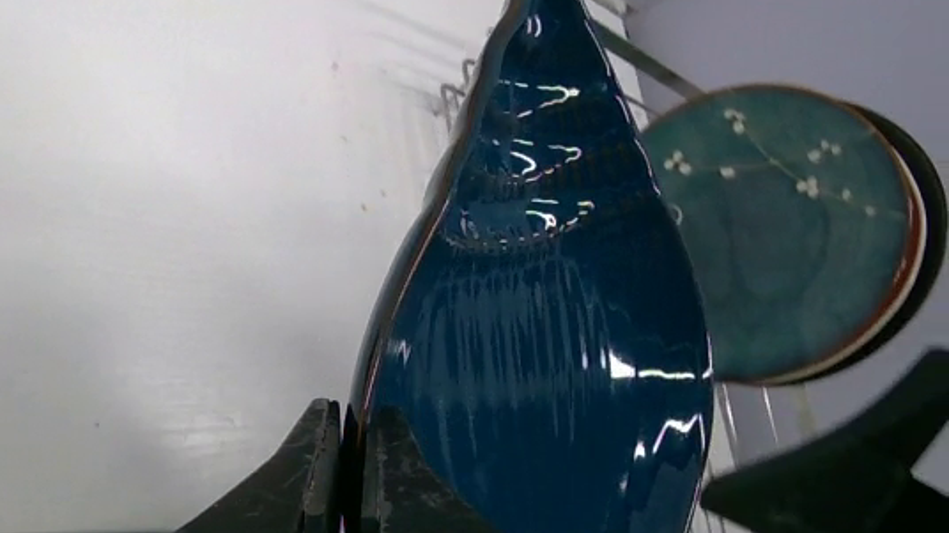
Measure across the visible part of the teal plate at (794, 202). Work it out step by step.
Actual span ~ 20.0 cm
Edge pixels: (755, 85), (840, 361)
Apparent span = sqrt((840 - 755)**2 + (361 - 85)**2) = 289 px
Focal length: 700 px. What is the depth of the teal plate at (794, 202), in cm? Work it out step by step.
Distance = focal length * actual span / apparent span = 700 * 20.0 / 289 = 48.4 cm
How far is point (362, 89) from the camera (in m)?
0.443
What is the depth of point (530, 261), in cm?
17.5
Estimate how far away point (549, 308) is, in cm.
17.7
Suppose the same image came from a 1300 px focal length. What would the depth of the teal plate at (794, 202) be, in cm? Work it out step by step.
Distance = focal length * actual span / apparent span = 1300 * 20.0 / 289 = 90.0 cm
